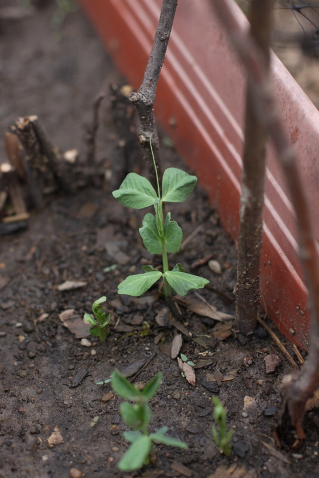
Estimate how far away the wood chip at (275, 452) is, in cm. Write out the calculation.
Edges: (260, 441), (290, 462)
True size ≈ 2.9 cm
Size in pixels = √((290 - 260)² + (462 - 441)²) = 37 px
Focal length ≈ 1160 px
Distance from the camera = focal length × true size / size in pixels = 1160 × 2.9 / 37 = 90.9 cm
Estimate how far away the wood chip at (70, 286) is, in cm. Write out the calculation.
Edges: (56, 287), (87, 282)
True size ≈ 2.8 cm
Size in pixels = √((87 - 56)² + (287 - 282)²) = 31 px
Distance from the camera = focal length × true size / size in pixels = 1160 × 2.8 / 31 = 104.8 cm
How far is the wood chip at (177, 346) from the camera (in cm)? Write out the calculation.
Edges: (178, 334), (174, 358)
True size ≈ 2.1 cm
Size in pixels = √((178 - 174)² + (358 - 334)²) = 24 px
Distance from the camera = focal length × true size / size in pixels = 1160 × 2.1 / 24 = 101.5 cm
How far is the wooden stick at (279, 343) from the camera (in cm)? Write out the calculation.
Edges: (258, 316), (297, 369)
True size ≈ 5.5 cm
Size in pixels = √((297 - 258)² + (369 - 316)²) = 66 px
Distance from the camera = focal length × true size / size in pixels = 1160 × 5.5 / 66 = 96.7 cm
